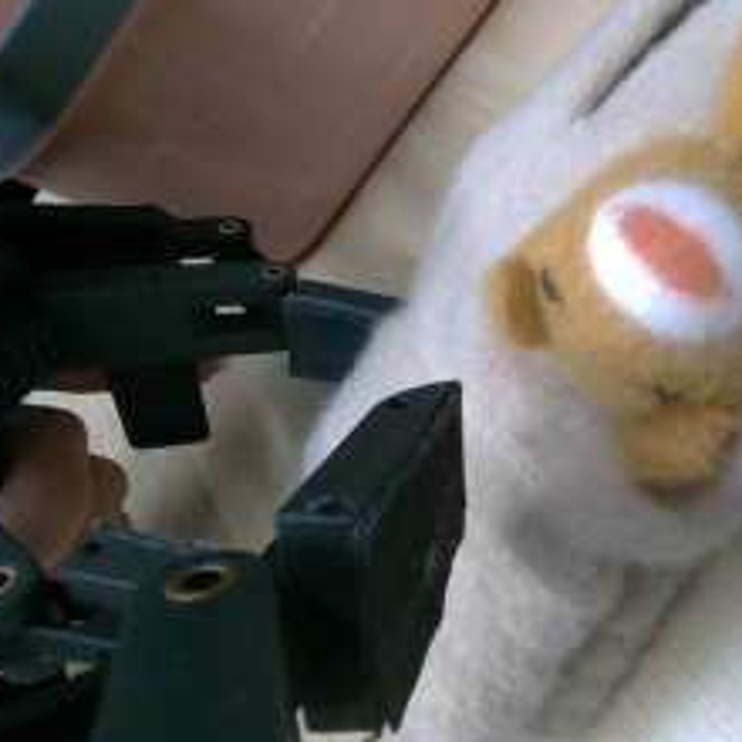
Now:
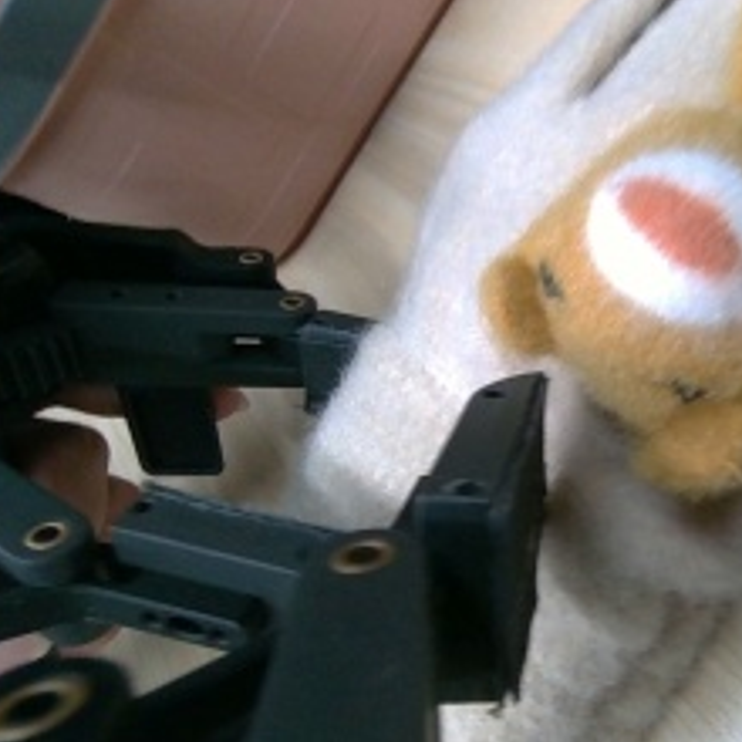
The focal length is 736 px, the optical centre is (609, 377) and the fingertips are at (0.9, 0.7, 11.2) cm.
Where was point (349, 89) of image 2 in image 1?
[377, 91]
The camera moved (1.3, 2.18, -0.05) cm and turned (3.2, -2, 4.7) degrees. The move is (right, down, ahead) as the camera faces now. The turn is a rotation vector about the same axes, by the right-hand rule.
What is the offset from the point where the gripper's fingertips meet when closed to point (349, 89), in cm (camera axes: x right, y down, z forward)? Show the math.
Match in image 1: (377, 91)
Lens distortion: small
With the camera's turn undone = (377, 91) rotated by (-3.2, 2, -4.7) degrees = (389, 158)
Shift in y = 158 - 89 = 69 px
Pixels from centre = 158 - 377 = -219 px
Depth = (focal length × move down - pixels from centre × move ahead) / shift = (736 × 2.18 - (-219) × (-0.05)) / 69 = (1604.48 - 10.95) / 69 = 1593.53 / 69 = 23.1 cm
Right of the camera = (x - centre x) × depth / focal length = (349 - 609) × 23.1 / 736 = -8.2 cm
Down from the camera = (y - centre y) × depth / focal length = (89 - 377) × 23.1 / 736 = -9.0 cm
From the fingertips = (right, down, depth) - fingertips = (-8.2, -9.0, 23.1) - (0.9, 0.7, 11.2) = (-9.1, -9.7, 11.9) cm
Is that point where the fingertips would close? no
